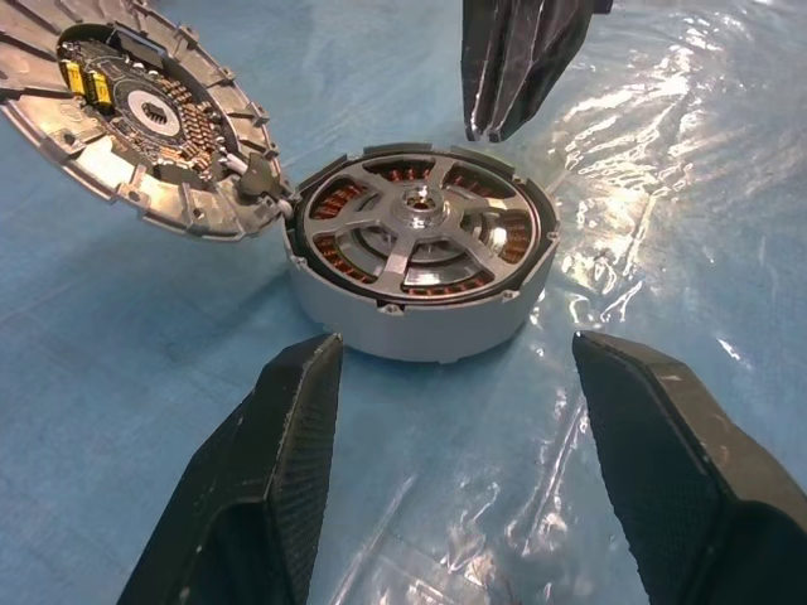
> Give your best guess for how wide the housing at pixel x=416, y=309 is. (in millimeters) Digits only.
87
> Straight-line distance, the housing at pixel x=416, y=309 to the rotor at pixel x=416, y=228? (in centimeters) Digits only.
4
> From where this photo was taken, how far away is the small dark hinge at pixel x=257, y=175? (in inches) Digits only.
6
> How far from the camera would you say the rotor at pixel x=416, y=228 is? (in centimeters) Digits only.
16
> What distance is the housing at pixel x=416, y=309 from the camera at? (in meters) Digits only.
0.14
